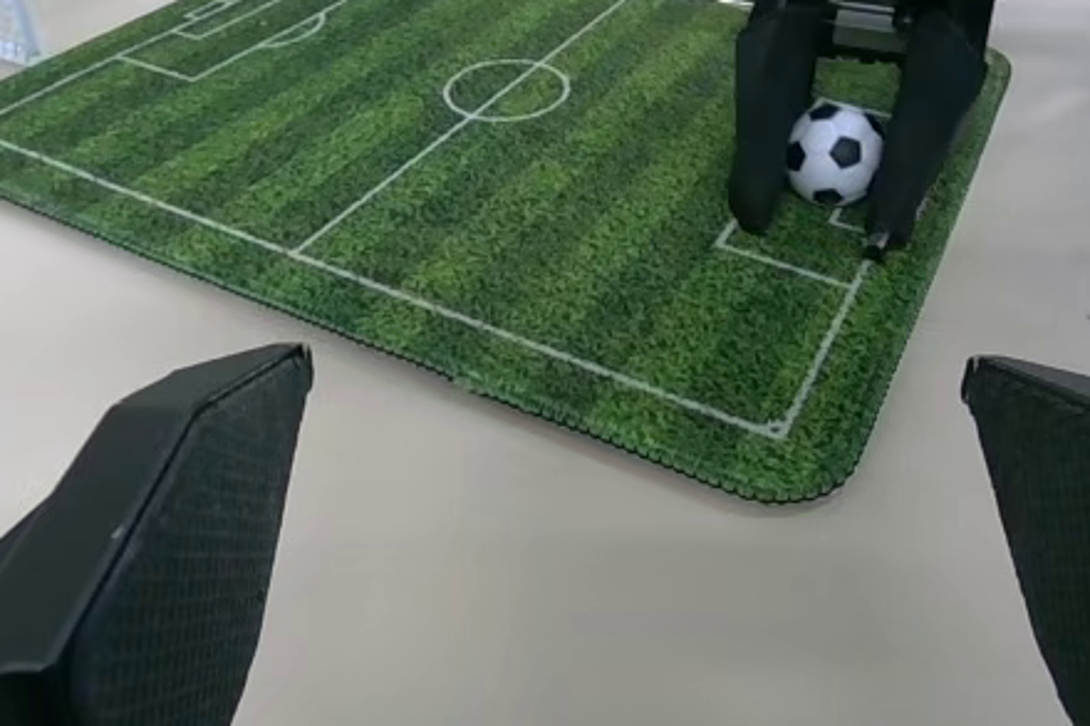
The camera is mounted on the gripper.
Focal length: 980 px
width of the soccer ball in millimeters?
19
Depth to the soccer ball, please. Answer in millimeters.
211
